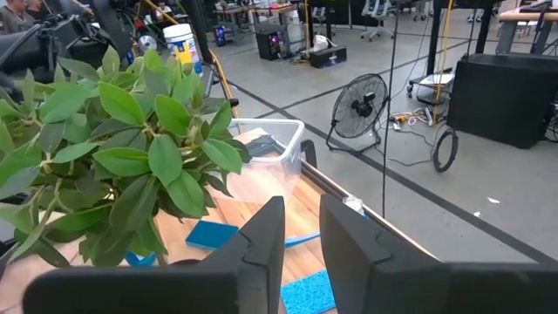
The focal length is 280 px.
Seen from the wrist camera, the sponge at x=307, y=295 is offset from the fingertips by 0.040 m right.
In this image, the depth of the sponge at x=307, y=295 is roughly 0.468 m.
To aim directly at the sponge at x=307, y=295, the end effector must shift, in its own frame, down.
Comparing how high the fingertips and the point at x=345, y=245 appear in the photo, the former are higher.
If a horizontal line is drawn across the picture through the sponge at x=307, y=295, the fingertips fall above it.
